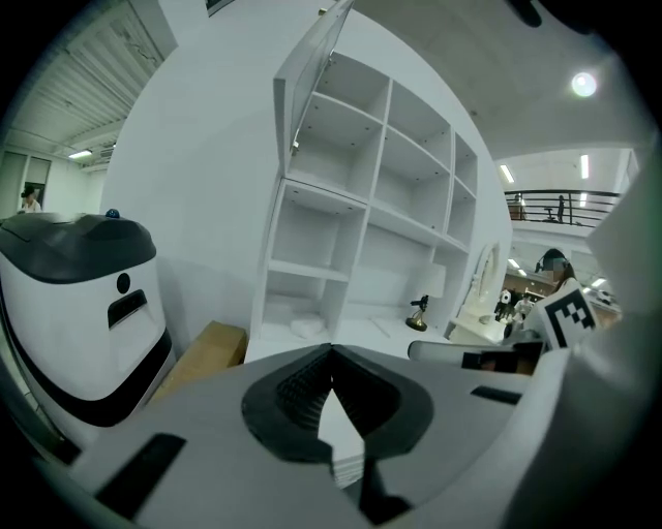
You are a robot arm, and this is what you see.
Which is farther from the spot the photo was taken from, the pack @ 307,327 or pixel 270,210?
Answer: the pack @ 307,327
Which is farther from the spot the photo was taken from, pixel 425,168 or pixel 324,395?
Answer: pixel 425,168
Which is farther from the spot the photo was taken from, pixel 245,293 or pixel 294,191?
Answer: pixel 245,293
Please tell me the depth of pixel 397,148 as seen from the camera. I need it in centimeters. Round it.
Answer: approx. 53 cm
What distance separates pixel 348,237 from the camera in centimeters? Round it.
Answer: approx. 57 cm
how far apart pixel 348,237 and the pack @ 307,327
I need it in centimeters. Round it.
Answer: approx. 36 cm
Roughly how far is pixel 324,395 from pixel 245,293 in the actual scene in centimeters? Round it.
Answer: approx. 68 cm
